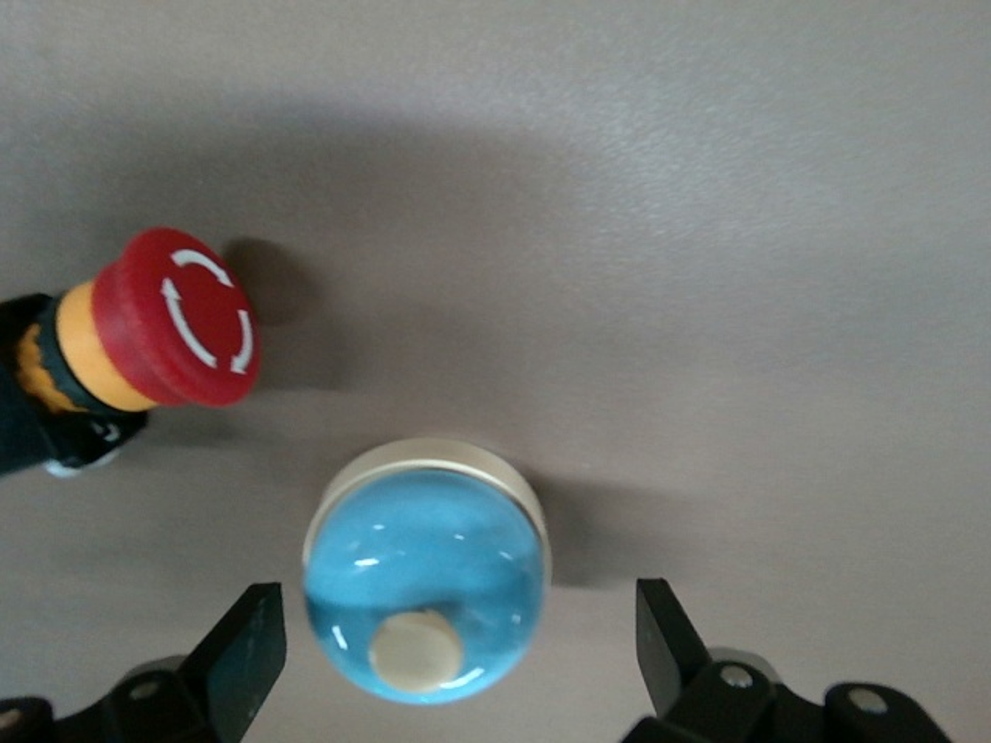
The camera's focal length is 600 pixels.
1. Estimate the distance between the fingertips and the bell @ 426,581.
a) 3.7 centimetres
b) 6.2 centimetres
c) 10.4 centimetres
a) 3.7 centimetres
